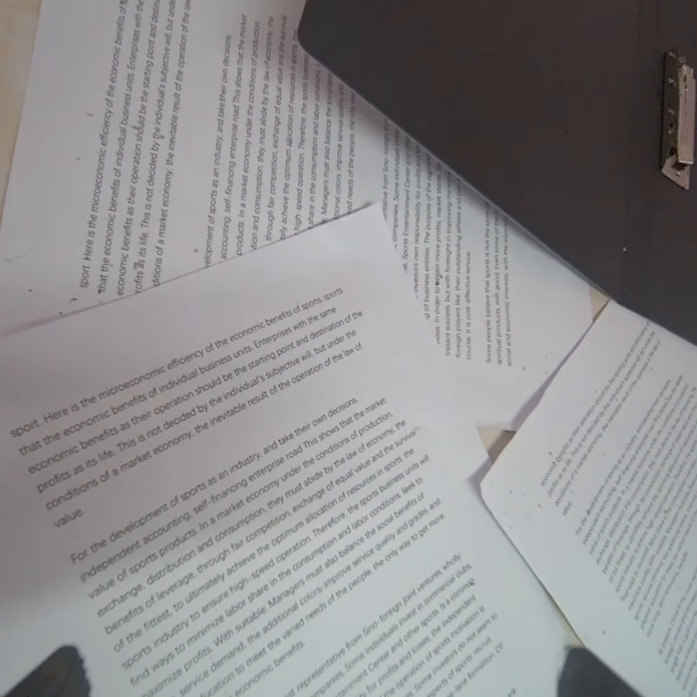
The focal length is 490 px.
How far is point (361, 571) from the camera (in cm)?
20.9
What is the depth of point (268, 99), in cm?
22.8
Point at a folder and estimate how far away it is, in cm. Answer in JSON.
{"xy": [593, 84], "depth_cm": 32.0}
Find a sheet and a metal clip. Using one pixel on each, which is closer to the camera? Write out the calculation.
Sheet: pixel (641, 494), depth ≈ 28.0 cm
Metal clip: pixel (681, 90), depth ≈ 34.4 cm
Compare the depths: 28.0 < 34.4
Closer to the camera: sheet
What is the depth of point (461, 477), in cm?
23.5
